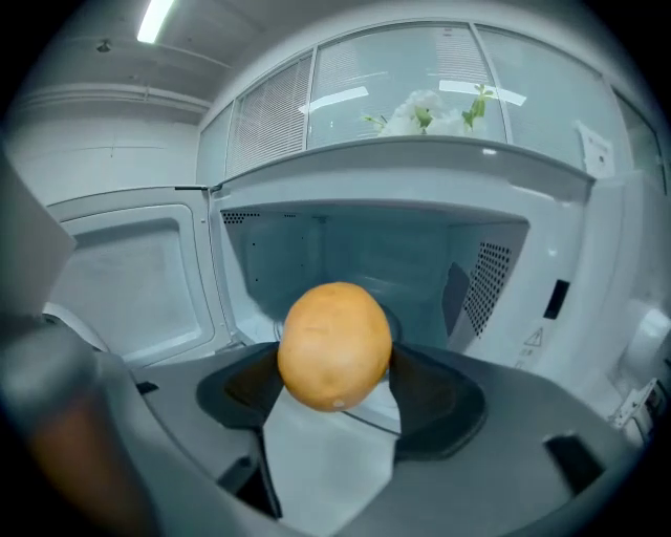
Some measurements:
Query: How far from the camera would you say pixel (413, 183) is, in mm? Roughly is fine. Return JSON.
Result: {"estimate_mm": 68}
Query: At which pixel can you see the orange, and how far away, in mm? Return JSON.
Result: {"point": [333, 344], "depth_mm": 68}
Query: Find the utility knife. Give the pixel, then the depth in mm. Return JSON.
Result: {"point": null, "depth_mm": null}
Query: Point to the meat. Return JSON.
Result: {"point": null}
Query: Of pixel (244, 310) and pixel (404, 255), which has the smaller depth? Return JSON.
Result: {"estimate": "pixel (244, 310)"}
